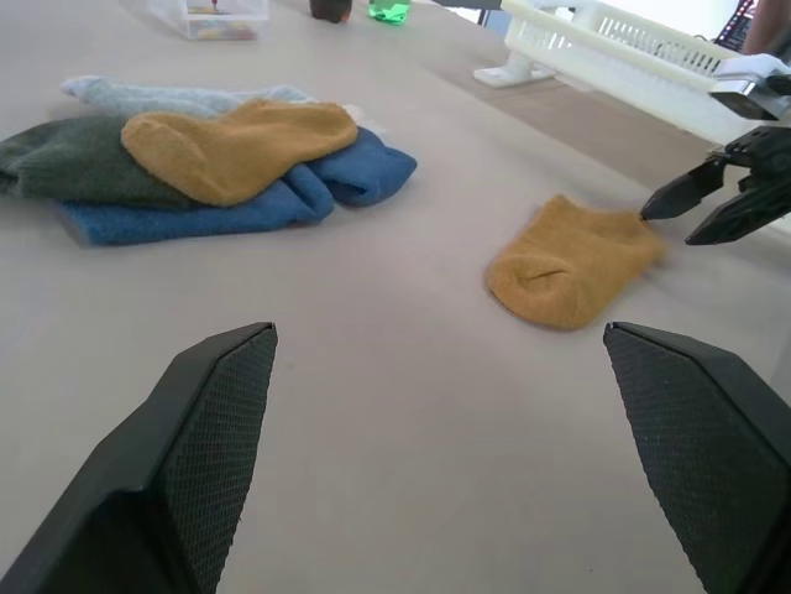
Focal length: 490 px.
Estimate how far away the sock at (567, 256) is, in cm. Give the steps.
Physical size ≈ 7.6 cm
Opposite edges: (533, 222), (611, 300)
Apparent size = √((611 - 533)² + (300 - 222)²) = 110 px
Depth = focal length · physical size / apparent size = 490 · 7.6 / 110 = 33.9 cm
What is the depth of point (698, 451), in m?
0.073
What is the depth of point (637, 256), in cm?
33.5
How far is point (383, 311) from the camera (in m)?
0.256
